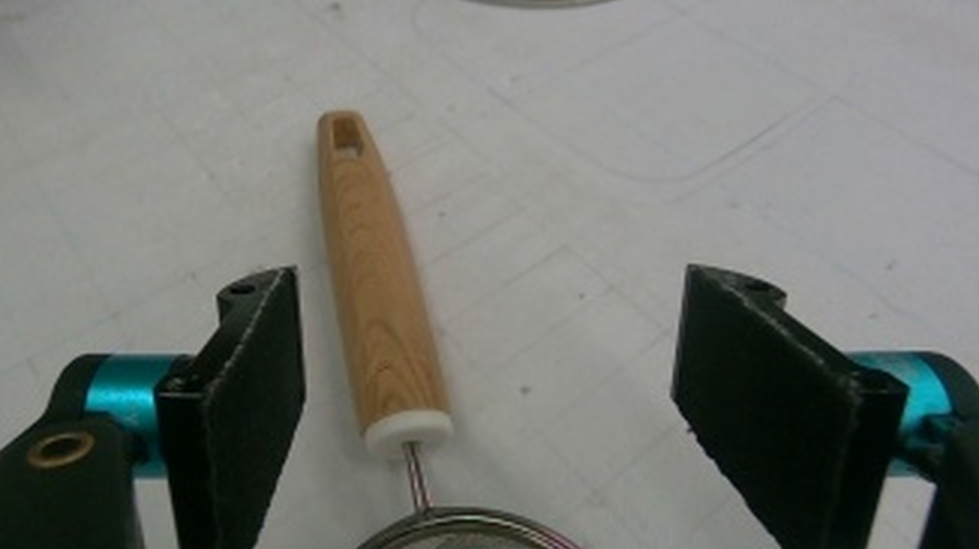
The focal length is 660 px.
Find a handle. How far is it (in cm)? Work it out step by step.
Pixel: (385, 328)
Edge pixels: (333, 290), (416, 273)
Apparent size = sqrt((416 - 333)^2 + (290 - 273)^2) = 85 px
Actual size ≈ 2.2 cm
Distance from the camera = focal length * actual size / apparent size = 660 * 2.2 / 85 = 17.1 cm
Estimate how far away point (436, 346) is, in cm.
17.7
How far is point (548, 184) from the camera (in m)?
0.21
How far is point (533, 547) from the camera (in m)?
0.14
